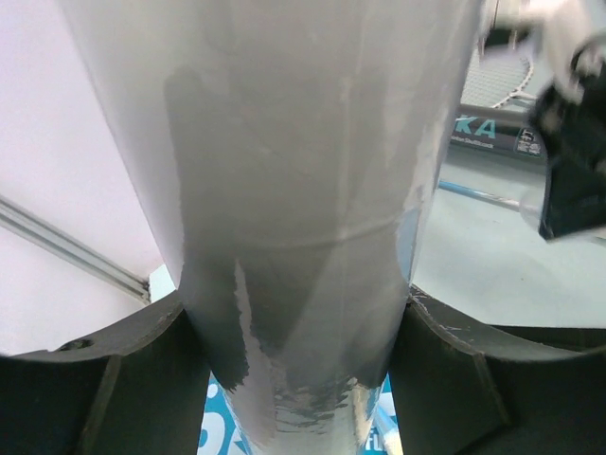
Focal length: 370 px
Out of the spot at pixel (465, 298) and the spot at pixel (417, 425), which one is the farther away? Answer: spot at pixel (465, 298)
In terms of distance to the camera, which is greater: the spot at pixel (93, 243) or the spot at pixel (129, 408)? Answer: spot at pixel (93, 243)
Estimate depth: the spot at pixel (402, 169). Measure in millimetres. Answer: 63
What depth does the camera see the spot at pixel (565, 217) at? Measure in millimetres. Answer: 268
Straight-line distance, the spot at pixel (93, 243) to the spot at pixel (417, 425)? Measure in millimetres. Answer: 753
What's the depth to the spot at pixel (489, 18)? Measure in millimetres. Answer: 219
